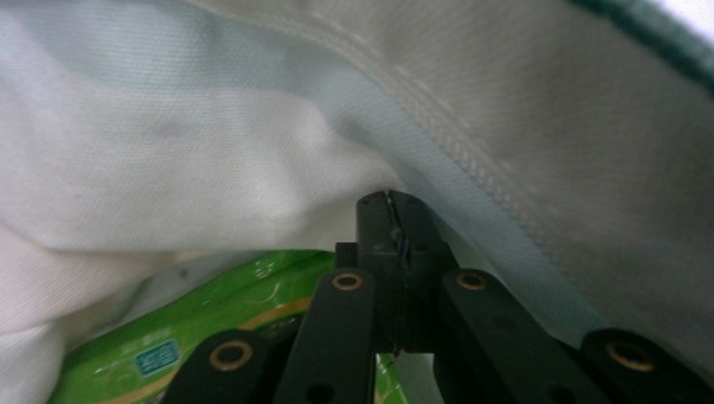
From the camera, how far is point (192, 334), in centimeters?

11.7

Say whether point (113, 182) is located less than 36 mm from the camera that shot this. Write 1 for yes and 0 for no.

0

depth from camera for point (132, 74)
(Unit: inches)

2.8

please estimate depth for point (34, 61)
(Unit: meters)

0.074

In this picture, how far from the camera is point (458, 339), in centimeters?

6.2

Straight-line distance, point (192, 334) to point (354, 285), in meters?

0.074

